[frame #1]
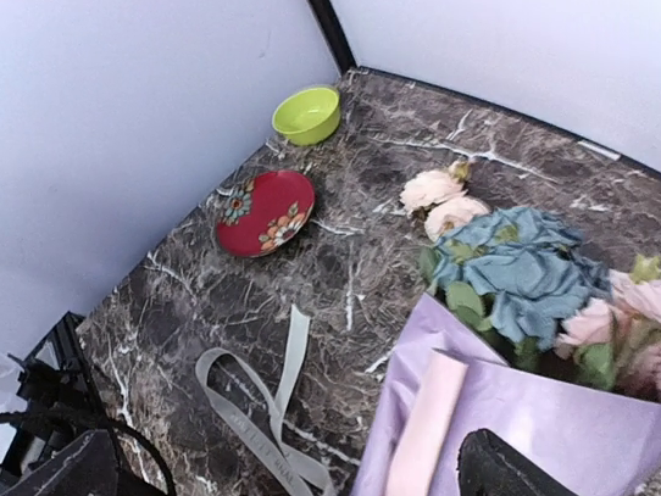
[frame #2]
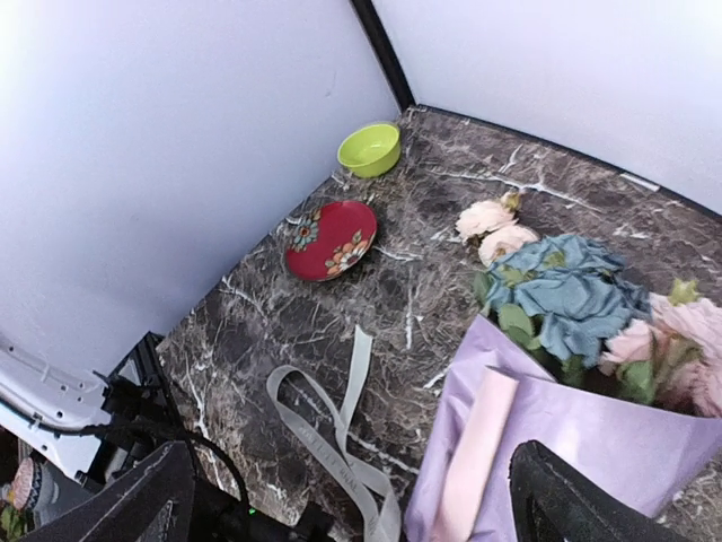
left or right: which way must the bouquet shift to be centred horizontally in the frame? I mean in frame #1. left
